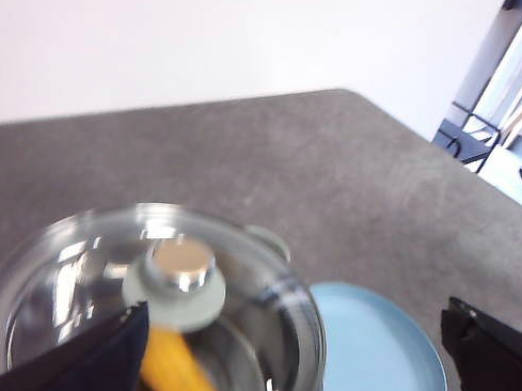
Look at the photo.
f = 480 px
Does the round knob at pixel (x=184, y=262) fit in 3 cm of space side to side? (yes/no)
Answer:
no
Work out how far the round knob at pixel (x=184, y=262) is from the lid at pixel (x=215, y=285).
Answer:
3.2 cm
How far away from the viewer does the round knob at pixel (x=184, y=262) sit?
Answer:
33.0 cm
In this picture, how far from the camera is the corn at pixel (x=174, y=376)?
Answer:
37.9 cm
